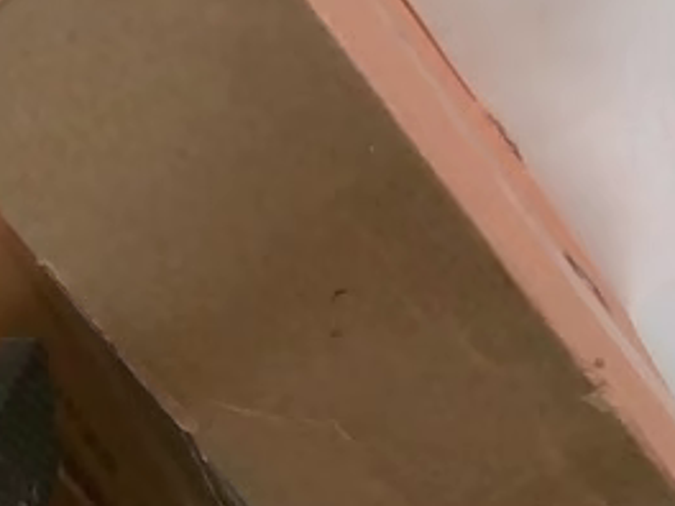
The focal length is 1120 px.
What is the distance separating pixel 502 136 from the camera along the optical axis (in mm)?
389

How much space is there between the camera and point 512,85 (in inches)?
15.42

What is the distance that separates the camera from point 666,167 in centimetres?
40.3

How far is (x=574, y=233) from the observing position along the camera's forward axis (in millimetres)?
410

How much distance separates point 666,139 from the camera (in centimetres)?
39.9
